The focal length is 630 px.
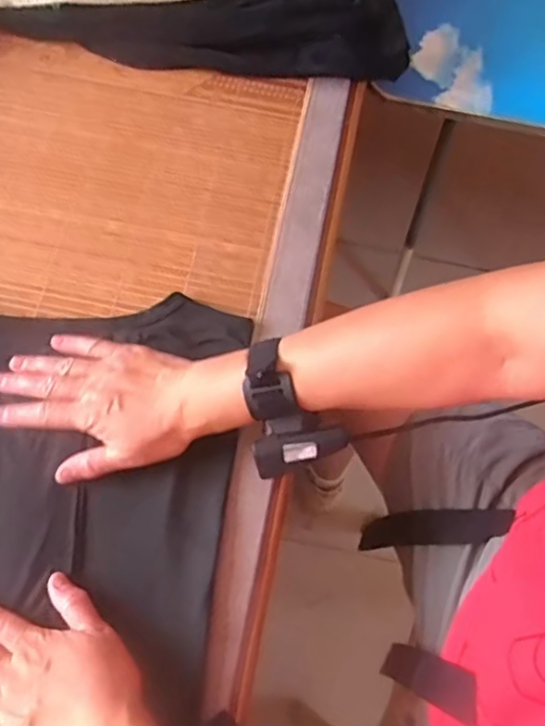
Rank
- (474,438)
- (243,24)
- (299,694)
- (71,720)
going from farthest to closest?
(299,694), (243,24), (474,438), (71,720)

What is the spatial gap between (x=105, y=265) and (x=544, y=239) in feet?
3.759

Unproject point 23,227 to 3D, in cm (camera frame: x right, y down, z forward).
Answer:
(-22.3, -12.2, 57.0)

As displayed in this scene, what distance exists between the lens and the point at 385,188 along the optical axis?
1221 millimetres

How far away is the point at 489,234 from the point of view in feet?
4.572

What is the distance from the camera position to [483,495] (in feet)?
1.811

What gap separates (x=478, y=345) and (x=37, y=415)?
0.338 metres

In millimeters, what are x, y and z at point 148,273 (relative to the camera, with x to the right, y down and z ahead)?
(-109, -79, 556)

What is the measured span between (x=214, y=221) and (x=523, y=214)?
0.985 m

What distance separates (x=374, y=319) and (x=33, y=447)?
0.290 m

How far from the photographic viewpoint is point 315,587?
1122 millimetres

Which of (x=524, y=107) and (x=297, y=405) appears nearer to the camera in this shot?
(x=297, y=405)

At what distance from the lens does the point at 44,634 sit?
442 mm

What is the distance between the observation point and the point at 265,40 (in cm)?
62.7

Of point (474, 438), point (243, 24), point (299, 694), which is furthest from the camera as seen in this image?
point (299, 694)

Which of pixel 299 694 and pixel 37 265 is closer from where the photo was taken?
pixel 37 265

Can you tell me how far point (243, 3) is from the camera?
64.1 cm

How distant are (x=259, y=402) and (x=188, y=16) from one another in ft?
1.425

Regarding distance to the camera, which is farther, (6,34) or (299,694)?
(299,694)

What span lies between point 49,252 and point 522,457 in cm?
45.9

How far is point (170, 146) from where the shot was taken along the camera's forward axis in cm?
60.3

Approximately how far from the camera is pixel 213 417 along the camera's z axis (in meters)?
0.454

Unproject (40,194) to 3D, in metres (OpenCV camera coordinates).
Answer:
(-0.213, -0.155, 0.583)
